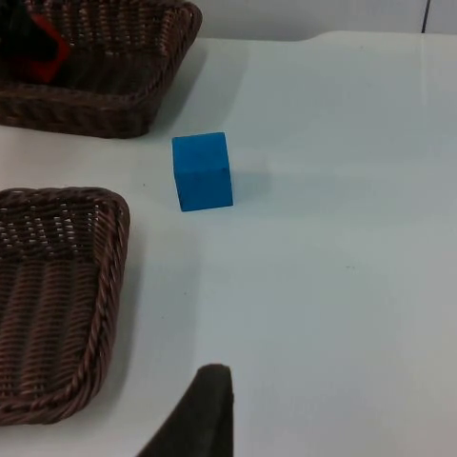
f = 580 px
I'm about to grab the blue cube. How wide is it?
That'd be about 48 mm.
